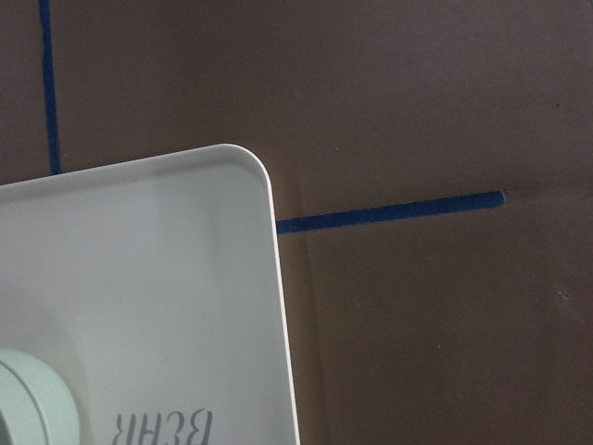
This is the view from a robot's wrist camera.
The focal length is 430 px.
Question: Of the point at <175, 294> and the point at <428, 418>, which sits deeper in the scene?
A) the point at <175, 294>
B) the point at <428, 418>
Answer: A)

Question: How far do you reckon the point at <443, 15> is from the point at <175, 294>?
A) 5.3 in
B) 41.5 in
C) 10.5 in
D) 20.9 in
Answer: C)

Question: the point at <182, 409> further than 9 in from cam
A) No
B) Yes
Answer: B)

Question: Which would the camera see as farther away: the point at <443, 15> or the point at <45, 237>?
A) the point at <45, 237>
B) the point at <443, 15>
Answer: A)

